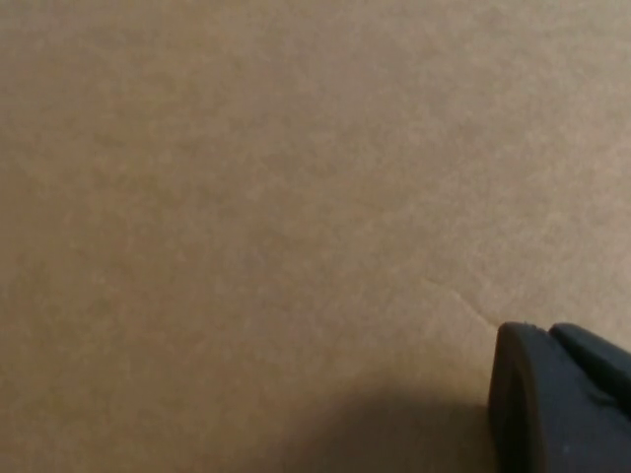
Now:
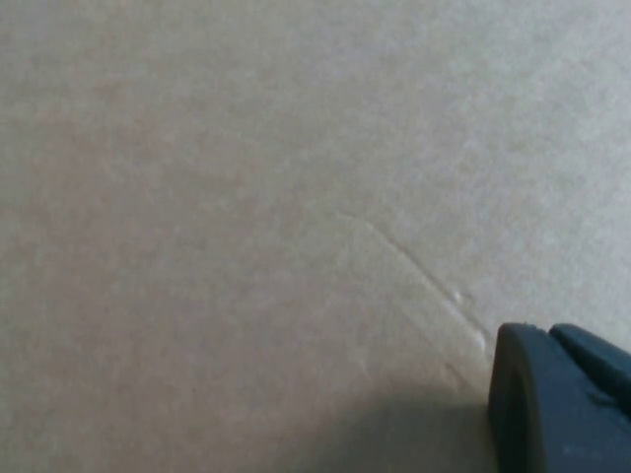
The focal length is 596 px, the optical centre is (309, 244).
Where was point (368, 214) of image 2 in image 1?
[453, 283]
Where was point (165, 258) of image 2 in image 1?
[248, 320]
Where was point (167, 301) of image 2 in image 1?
[251, 365]
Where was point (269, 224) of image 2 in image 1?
[353, 288]
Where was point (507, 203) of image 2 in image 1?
[594, 278]
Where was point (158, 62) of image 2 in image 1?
[239, 120]
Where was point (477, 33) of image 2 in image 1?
[552, 105]
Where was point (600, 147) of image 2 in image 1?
out of view
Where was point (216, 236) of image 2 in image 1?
[300, 298]
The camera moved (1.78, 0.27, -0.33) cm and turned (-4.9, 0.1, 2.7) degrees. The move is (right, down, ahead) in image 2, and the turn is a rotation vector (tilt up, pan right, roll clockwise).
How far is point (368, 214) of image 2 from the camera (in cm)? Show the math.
Same point in image 1: (453, 283)
Lens distortion: small
Without the rotation = (453, 283) rotated by (4.9, -0.1, -2.7) degrees = (452, 225)
Disparity in x = 452 - 368 = 84 px
Pixels from centre = 452 - 309 = 143 px
Depth = (focal length · move right - pixels from centre · move ahead) / disparity = (596 · 1.78 - 143 · (-0.33)) / 84 = (1060.88 - (-47.19)) / 84 = 1108.07 / 84 = 13.2 cm
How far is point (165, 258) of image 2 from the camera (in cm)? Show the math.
Same point in image 1: (248, 320)
Lens distortion: small
Without the rotation = (248, 320) rotated by (4.9, -0.1, -2.7) degrees = (250, 271)
Disparity in x = 250 - 165 = 85 px
Pixels from centre = 250 - 309 = -59 px
Depth = (focal length · move right - pixels from centre · move ahead) / disparity = (596 · 1.78 - (-59) · (-0.33)) / 85 = (1060.88 - 19.47) / 85 = 1041.41 / 85 = 12.3 cm
